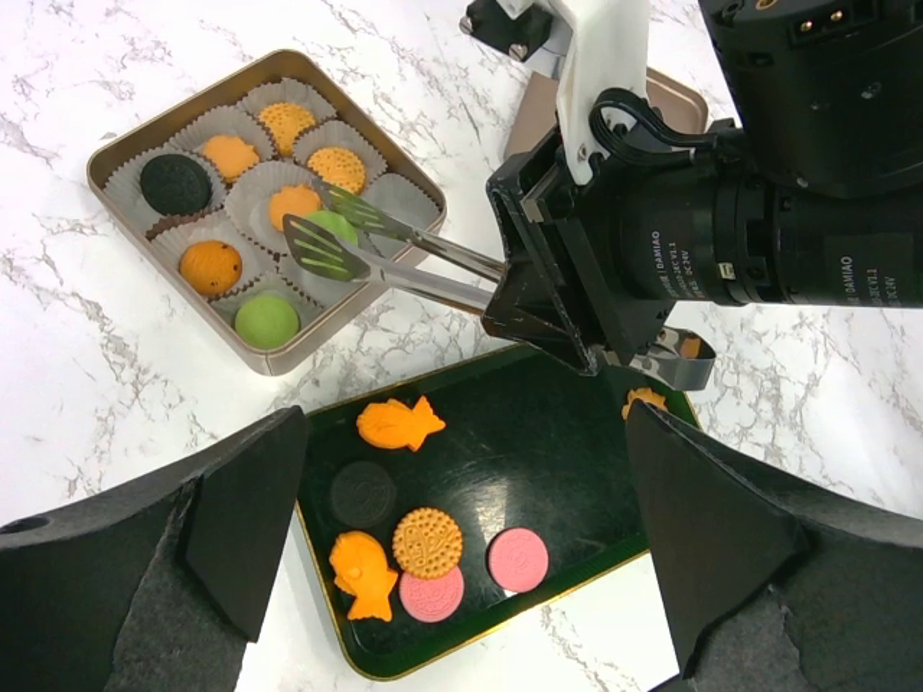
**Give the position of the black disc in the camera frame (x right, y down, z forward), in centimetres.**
(-7.4, 10.1, 38.9)

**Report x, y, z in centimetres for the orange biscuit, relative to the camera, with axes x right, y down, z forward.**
(-2.8, 13.3, 38.9)

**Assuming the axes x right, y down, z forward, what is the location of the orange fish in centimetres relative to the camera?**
(-5.0, 5.6, 40.4)

